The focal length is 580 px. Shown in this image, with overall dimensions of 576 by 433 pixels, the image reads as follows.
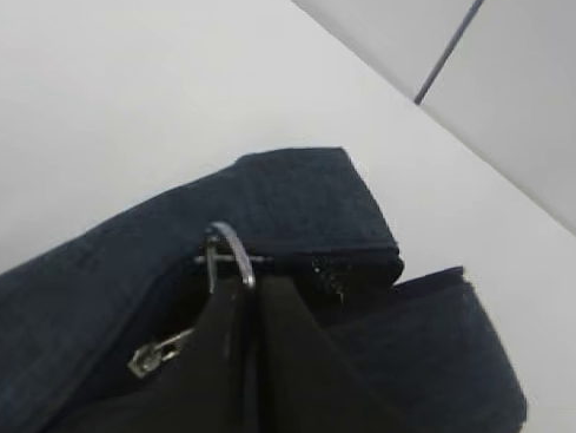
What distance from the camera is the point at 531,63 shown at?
1.437 feet

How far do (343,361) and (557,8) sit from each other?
0.40 m

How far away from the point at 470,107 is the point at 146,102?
27.4 cm

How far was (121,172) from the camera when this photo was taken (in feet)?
1.43

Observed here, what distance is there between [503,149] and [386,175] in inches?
4.04

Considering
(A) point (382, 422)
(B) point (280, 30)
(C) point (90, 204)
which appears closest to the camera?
(A) point (382, 422)

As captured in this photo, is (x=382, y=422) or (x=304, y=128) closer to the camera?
(x=382, y=422)

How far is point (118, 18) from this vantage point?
520 mm

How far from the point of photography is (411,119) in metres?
0.53

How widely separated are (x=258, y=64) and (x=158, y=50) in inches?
3.58

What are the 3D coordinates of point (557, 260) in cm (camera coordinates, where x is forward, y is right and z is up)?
(47.4, 21.3, -3.4)

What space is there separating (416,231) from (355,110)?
12.7cm

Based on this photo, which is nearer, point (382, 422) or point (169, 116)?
point (382, 422)

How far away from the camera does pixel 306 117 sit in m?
0.50

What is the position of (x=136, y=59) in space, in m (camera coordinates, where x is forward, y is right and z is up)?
(0.498, -0.133, 0.138)

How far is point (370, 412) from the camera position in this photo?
0.244 ft

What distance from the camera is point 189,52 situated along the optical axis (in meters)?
0.52

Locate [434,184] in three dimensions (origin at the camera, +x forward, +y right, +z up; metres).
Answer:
(0.490, 0.122, 0.027)

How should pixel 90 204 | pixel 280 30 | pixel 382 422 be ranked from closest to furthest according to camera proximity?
pixel 382 422 < pixel 90 204 < pixel 280 30

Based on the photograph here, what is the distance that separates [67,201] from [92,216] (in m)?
0.02

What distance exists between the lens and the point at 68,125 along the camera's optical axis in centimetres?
45.0

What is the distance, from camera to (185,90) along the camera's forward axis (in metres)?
0.49

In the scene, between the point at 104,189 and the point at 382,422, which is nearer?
the point at 382,422
